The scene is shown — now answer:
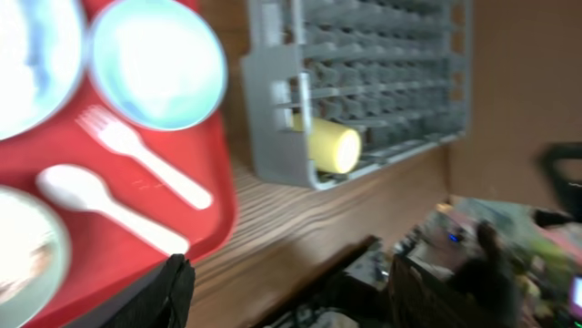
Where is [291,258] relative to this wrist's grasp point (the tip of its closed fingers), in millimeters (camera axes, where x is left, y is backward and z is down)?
(0, -372, 114)

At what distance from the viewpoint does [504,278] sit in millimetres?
1478

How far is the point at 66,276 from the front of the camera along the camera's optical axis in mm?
274

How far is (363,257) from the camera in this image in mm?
556

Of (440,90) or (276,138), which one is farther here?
(440,90)

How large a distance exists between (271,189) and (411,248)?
9.682 ft

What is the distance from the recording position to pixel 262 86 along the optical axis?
359 millimetres

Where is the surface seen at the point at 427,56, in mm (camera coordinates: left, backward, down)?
(-277, -596, -219)

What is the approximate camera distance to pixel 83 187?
26.9 centimetres

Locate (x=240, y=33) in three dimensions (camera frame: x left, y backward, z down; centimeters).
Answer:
(6.5, -37.2, -16.7)

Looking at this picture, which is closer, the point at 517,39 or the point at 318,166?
the point at 318,166

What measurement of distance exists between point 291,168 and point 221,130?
3.71 inches

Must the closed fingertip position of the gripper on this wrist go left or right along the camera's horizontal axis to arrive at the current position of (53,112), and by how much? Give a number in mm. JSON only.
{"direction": "left", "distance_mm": 199}

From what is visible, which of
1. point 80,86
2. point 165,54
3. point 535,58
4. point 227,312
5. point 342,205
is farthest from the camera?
point 535,58

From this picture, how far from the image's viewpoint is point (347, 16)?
1.451 ft

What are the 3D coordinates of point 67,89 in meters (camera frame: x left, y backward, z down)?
(0.191, -0.248, -0.064)

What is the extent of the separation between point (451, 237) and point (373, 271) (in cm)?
262.6

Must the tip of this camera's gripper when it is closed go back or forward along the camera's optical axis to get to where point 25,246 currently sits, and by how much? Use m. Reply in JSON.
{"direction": "forward", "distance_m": 0.145}

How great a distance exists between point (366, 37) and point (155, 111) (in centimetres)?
36.5

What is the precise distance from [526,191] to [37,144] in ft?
3.103

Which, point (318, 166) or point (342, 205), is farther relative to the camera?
point (342, 205)

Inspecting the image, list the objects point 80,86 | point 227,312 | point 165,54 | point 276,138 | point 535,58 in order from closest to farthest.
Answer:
point 80,86
point 165,54
point 276,138
point 227,312
point 535,58

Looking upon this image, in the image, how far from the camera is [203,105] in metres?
0.311

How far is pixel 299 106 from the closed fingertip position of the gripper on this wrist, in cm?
25.0

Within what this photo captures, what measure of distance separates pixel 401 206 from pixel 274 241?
37.4 centimetres

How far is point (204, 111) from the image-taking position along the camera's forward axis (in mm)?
305

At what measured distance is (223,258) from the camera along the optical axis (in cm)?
38.6
